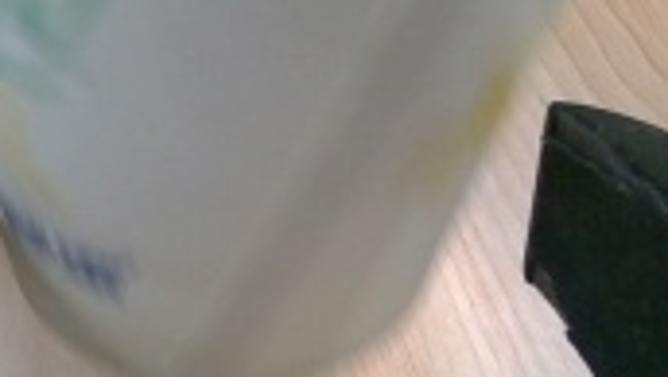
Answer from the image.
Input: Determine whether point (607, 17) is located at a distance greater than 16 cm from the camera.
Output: yes
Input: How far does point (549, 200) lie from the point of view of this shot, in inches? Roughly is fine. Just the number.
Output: 4
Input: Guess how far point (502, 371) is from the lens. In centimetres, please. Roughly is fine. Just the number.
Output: 20
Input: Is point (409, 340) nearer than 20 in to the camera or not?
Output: yes
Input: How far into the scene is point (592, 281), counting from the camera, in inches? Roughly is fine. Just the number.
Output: 4
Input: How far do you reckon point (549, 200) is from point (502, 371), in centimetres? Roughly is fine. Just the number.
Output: 11
